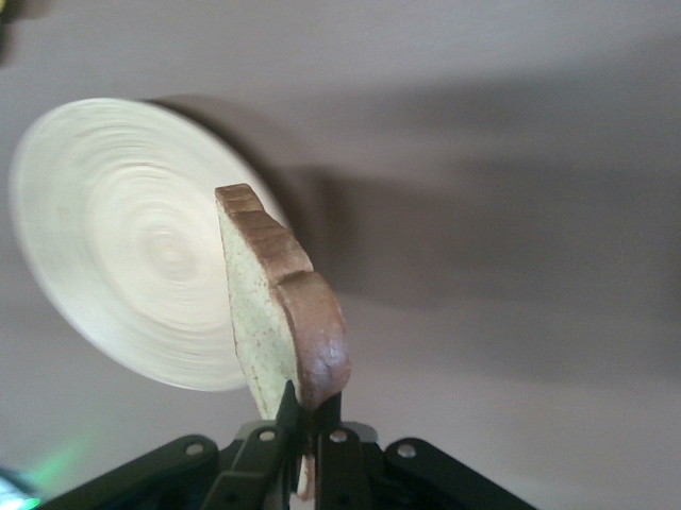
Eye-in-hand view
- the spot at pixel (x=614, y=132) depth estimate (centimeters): 27.6
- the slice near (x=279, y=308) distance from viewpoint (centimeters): 14.8
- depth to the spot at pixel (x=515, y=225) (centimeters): 32.0
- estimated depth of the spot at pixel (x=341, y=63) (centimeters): 30.2
